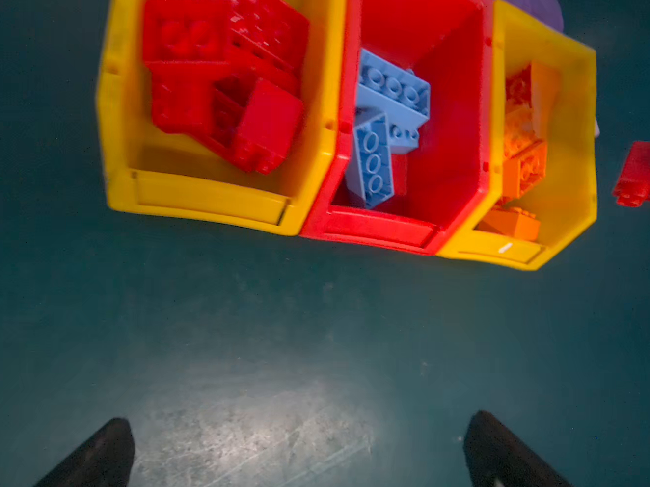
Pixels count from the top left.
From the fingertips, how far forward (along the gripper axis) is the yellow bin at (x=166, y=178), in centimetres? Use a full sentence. Along where the gripper points, the separation between its tips and the yellow bin at (x=166, y=178) is 12.5 centimeters.
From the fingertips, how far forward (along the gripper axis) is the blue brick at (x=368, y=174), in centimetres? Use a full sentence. Along where the gripper points, the separation between its tips and the blue brick at (x=368, y=174) is 18.5 centimeters.
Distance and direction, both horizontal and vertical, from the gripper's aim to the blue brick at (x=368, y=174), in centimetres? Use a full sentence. Getting the TCP in line with the blue brick at (x=368, y=174) takes 5.9 centimeters right and 1.3 centimeters up.
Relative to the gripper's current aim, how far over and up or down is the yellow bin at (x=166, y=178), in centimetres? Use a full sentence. For the TCP to aim directly at the yellow bin at (x=166, y=178), the required in-plane correction is 7.3 centimeters left and 2.9 centimeters up.
